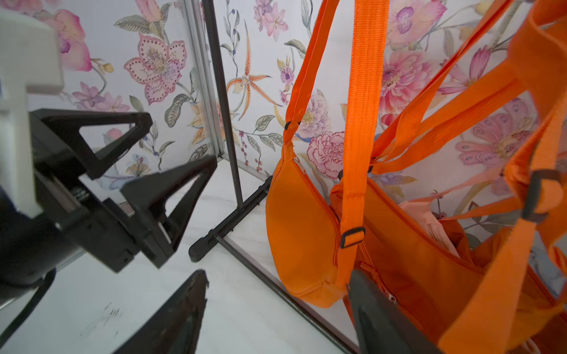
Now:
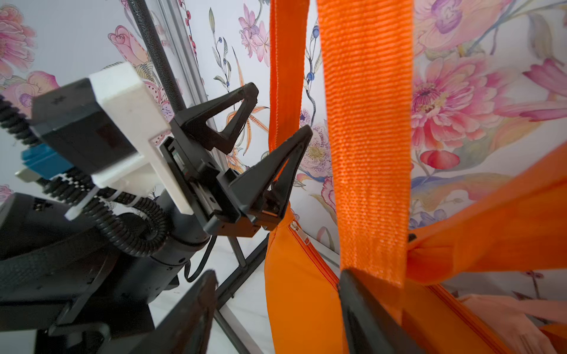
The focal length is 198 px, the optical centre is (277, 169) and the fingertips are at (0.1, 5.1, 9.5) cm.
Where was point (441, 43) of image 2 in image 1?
[400, 40]
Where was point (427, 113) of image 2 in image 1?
[388, 86]
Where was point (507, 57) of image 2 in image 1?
[432, 53]
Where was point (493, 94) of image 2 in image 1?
[424, 76]
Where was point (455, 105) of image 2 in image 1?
[404, 82]
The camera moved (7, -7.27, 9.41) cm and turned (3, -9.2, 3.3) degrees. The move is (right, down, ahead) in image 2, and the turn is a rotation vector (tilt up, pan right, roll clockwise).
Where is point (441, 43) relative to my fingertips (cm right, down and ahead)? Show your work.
Same point in image 1: (400, 40)
Lens distortion: small, but non-square pixels can throw off triangulation
Estimated depth ≈ 20.4 cm
Right of the camera ≈ 17.0 cm
Down from the camera ≈ -12.1 cm
Offset = (right, down, depth) − fingertips = (17.0, -12.1, 20.4) − (0.1, 5.1, 9.5) = (16.9, -17.2, 10.9) cm
Between the fingers? no
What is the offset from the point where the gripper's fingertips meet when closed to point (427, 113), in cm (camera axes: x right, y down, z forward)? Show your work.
Same point in image 1: (388, 86)
Lens distortion: small, but non-square pixels can throw off triangulation
Estimated depth ≈ 23.9 cm
Right of the camera ≈ 18.2 cm
Down from the camera ≈ -6.4 cm
Offset = (right, down, depth) − fingertips = (18.2, -6.4, 23.9) − (0.1, 5.1, 9.5) = (18.1, -11.5, 14.4) cm
Between the fingers? no
